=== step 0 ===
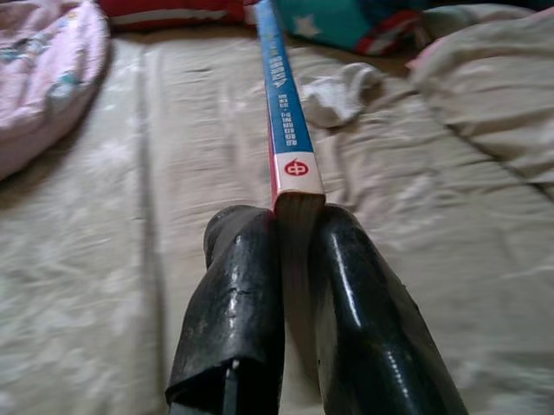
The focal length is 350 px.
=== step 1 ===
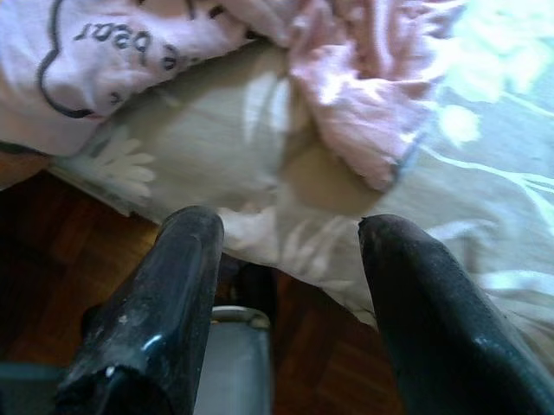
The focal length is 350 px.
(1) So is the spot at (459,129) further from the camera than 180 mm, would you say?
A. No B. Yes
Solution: B.
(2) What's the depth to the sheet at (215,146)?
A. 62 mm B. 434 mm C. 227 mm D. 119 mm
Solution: C.
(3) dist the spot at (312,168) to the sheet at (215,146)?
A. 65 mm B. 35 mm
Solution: A.
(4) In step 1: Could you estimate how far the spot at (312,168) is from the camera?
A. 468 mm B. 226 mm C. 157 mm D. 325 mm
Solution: B.
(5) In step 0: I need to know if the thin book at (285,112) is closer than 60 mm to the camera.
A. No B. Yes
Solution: A.
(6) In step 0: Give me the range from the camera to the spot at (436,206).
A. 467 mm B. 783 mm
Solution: A.
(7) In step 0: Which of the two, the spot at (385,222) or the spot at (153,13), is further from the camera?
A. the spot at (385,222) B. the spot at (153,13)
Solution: B.
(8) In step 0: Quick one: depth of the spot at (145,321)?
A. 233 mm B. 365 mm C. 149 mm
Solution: B.
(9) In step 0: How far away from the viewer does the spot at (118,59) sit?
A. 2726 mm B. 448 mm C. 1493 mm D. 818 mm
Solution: D.
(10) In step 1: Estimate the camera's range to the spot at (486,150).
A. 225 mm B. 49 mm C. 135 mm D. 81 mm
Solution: A.
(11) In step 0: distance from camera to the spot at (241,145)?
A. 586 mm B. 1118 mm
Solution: A.
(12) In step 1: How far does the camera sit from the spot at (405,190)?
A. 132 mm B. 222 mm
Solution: B.
